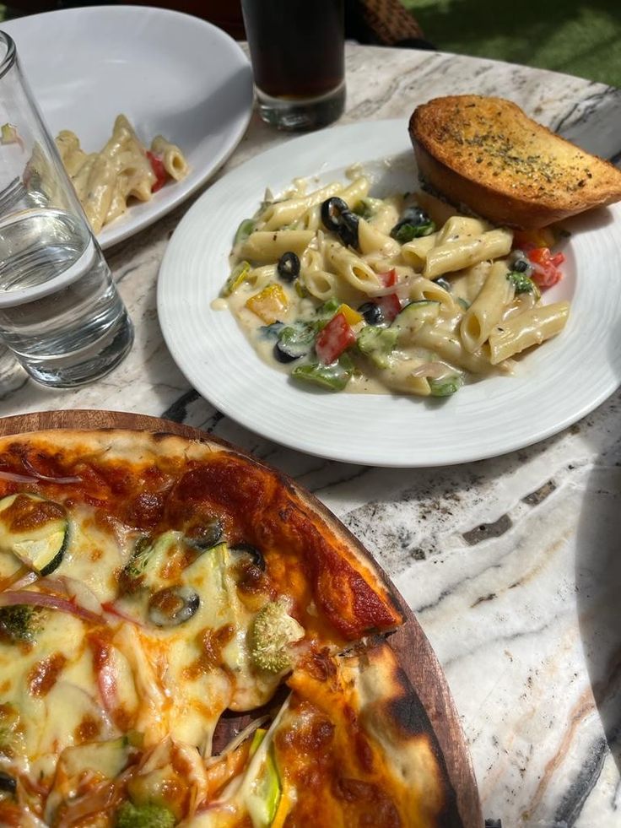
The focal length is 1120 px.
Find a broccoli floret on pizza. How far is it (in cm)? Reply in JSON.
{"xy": [274, 637], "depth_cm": 51.8}
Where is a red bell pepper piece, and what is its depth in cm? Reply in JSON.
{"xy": [334, 339], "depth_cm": 65.9}
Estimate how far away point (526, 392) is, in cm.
62.0
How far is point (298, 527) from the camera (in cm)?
54.1
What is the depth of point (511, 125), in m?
0.773
